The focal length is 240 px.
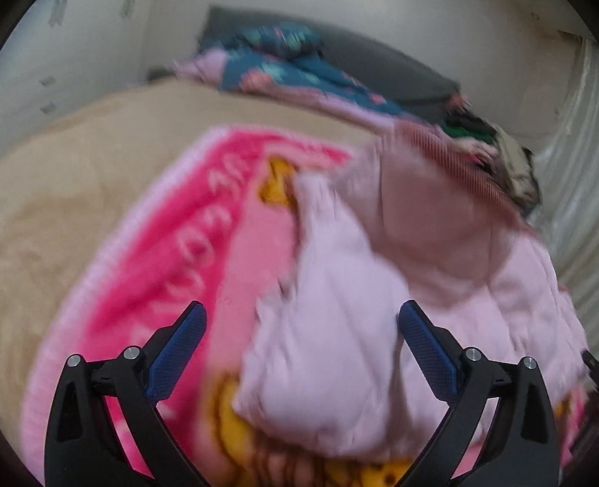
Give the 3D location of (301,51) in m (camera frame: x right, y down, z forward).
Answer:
(0.007, -1.012, 0.948)

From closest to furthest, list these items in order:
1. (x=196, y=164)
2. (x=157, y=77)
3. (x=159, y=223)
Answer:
(x=159, y=223)
(x=196, y=164)
(x=157, y=77)

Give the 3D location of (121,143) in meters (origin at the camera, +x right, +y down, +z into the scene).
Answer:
(-0.389, -0.217, 0.374)

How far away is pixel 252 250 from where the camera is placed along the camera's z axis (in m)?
0.250

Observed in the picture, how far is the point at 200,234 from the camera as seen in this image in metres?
0.236

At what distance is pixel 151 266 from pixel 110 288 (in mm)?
47

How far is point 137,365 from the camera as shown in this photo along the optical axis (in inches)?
2.22

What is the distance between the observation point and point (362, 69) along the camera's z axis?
53.77 inches

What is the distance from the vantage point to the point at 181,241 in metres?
0.219

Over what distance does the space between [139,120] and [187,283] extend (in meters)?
0.580

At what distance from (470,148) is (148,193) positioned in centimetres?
174.0

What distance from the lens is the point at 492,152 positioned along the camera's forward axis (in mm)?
1171

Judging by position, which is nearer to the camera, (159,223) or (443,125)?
(159,223)

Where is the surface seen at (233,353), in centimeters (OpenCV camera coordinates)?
(-5.0, 8.4, 16.3)

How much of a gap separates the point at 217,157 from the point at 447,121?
6.210 feet

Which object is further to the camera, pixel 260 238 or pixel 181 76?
pixel 181 76

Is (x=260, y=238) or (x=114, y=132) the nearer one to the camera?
(x=260, y=238)

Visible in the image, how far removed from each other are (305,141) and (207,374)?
502mm

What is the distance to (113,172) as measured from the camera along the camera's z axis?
29.9cm

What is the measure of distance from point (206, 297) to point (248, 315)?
0.130 ft

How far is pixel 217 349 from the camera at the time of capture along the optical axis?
0.530 feet

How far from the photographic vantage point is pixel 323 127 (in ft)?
2.562

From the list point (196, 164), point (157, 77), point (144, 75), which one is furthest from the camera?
point (144, 75)
